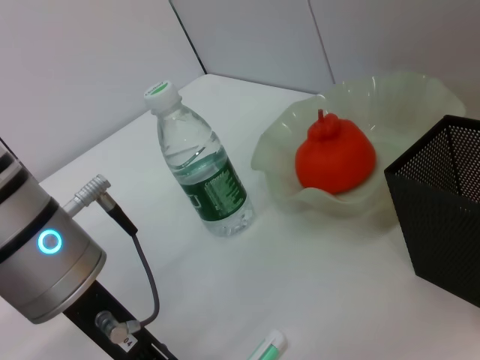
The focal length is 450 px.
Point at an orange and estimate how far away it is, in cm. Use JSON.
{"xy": [335, 155], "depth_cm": 45.7}
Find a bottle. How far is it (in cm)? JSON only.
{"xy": [199, 169], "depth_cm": 44.7}
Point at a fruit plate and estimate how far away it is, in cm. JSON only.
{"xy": [405, 85], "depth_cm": 50.0}
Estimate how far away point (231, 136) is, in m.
0.69
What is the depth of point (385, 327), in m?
0.34
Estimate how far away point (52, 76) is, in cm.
81.2
